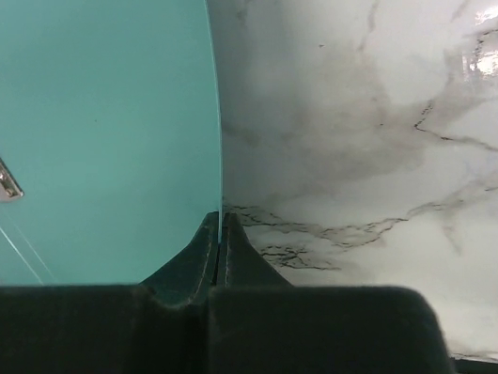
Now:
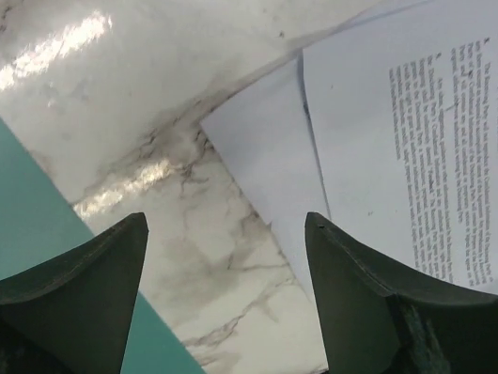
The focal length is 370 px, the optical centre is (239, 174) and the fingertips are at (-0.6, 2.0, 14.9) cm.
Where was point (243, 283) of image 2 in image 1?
[431, 163]
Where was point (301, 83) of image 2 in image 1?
out of view
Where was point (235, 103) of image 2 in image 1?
out of view
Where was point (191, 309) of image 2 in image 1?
[328, 178]
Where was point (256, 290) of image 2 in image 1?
[446, 185]
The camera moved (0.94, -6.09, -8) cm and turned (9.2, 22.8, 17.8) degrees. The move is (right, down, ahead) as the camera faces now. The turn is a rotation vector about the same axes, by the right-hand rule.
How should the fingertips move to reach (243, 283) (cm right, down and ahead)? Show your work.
In image 1: (431, 163)
Lens distortion: small
With the camera's turn undone = (431, 163) rotated by (-9.2, -22.8, -17.8) degrees = (268, 190)
Parallax in y = 190 - 283 = -93 px
Pixels from centre = 190 - 174 = 16 px
Depth = (focal length * move down - pixels from centre * move ahead) / parallax = (370 * (-6.09) - 16 * (-8)) / (-93) = (-2253.3 - (-128)) / (-93) = -2125.3 / (-93) = 22.9 cm
Right of the camera = (x - centre x) * depth / focal length = (243 - 239) * 22.9 / 370 = 0.2 cm
Down from the camera = (y - centre y) * depth / focal length = (283 - 174) * 22.9 / 370 = 6.7 cm
From the fingertips = (right, down, depth) - fingertips = (0.2, 6.7, 22.9) - (-0.6, 2.0, 14.9) = (0.8, 4.7, 8.0) cm
Between the fingers? no
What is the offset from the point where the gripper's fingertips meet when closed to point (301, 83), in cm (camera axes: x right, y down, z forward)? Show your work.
In image 1: out of view, so can't triangulate
Estimated depth ~ 18.3 cm
Right of the camera = (x - centre x) * depth / focal length = (301 - 239) * 18.3 / 370 = 3.1 cm
Down from the camera = (y - centre y) * depth / focal length = (83 - 174) * 18.3 / 370 = -4.5 cm
From the fingertips = (right, down, depth) - fingertips = (3.1, -4.5, 18.3) - (-0.6, 2.0, 14.9) = (3.7, -6.5, 3.4) cm
Between the fingers? no
